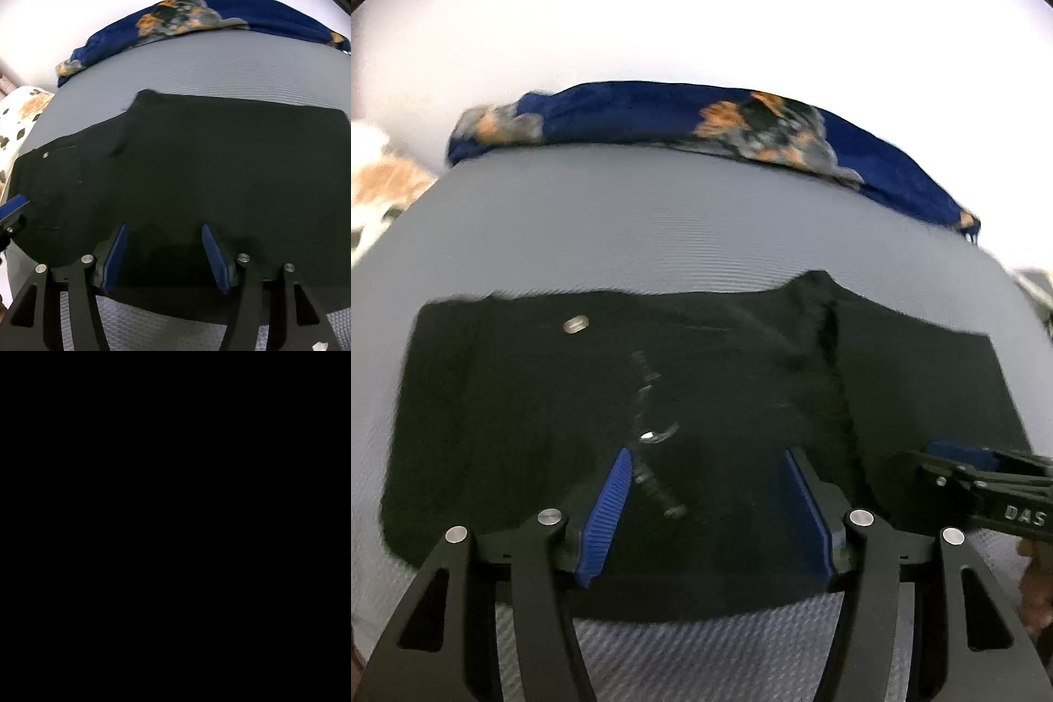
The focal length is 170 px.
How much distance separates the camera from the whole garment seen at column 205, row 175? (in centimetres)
Around 13.8 centimeters.
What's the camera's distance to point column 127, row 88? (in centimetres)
Around 25.6 centimeters.
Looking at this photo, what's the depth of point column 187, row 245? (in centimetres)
Around 11.3 centimeters.
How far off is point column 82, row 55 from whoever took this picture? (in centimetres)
Around 38.1 centimeters.
